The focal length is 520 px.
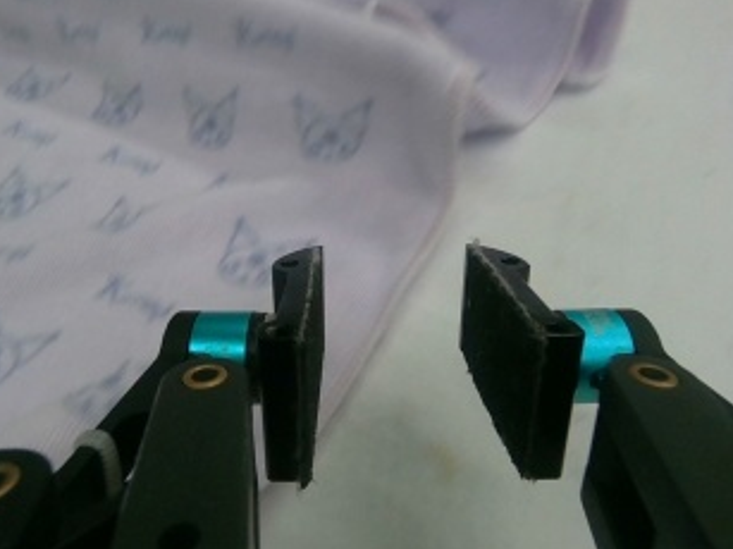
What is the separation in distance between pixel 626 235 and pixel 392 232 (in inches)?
3.02

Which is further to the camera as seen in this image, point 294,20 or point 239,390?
point 294,20

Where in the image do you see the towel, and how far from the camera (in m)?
(75, 139), 0.212 m

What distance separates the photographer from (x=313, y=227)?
0.583 feet

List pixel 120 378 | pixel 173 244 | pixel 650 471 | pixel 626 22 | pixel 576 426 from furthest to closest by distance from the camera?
pixel 626 22 → pixel 173 244 → pixel 120 378 → pixel 576 426 → pixel 650 471

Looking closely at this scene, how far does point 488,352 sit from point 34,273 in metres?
0.15

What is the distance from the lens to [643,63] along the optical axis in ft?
0.78

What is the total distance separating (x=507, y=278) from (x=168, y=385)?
0.185 ft

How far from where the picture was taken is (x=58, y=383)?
14.3 cm

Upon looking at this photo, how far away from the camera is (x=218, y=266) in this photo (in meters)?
0.17

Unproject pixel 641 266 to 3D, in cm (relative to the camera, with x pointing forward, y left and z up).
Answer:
(16.6, -8.6, 0.3)

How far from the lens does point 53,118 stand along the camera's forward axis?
22.2 centimetres

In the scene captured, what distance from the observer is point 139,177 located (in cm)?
19.6

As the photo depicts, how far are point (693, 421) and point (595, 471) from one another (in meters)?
0.02

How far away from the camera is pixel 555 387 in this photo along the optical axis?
74 mm

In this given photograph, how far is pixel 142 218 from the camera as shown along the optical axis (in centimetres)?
18.3

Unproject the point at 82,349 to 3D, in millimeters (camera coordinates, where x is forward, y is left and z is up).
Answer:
(150, 84, -22)

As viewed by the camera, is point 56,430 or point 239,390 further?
point 56,430
